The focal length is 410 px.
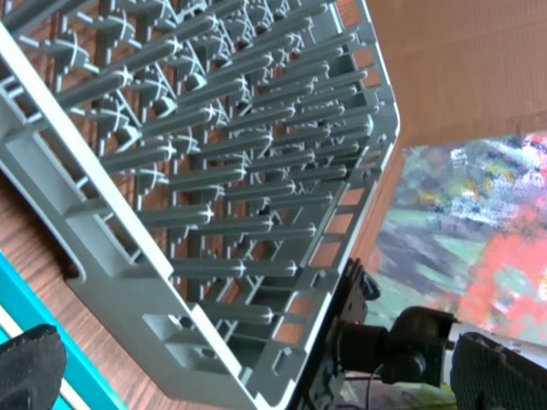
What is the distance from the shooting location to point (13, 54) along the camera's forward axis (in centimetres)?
17.4

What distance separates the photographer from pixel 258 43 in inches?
16.84

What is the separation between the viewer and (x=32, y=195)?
23.0cm

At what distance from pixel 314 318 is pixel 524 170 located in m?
0.697

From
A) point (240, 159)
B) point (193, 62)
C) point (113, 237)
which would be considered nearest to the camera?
point (113, 237)

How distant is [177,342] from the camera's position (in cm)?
26.9

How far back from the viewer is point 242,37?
0.431 metres

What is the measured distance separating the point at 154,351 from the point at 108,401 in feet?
0.139

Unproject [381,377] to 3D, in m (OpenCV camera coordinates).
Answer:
(0.132, 0.212, 0.505)

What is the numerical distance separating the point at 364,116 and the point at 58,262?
0.459 m

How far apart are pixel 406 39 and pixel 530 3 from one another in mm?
201

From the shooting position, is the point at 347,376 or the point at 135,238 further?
the point at 347,376

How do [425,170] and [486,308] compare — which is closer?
[425,170]

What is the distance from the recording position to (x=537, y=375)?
2.86 inches

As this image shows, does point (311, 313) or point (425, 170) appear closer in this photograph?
point (311, 313)

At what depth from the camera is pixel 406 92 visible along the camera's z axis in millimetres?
851

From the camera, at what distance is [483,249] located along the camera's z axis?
0.991 m

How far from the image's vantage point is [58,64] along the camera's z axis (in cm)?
27.2

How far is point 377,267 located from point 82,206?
3.387 ft

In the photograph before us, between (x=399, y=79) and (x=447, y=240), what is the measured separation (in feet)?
1.386

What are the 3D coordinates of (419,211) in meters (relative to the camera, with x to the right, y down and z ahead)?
(0.352, 0.017, 1.005)

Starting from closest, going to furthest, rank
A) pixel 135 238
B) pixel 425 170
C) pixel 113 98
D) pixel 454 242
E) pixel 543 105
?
pixel 135 238, pixel 113 98, pixel 543 105, pixel 425 170, pixel 454 242

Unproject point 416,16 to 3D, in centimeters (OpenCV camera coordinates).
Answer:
(26.6, -35.0, 76.5)
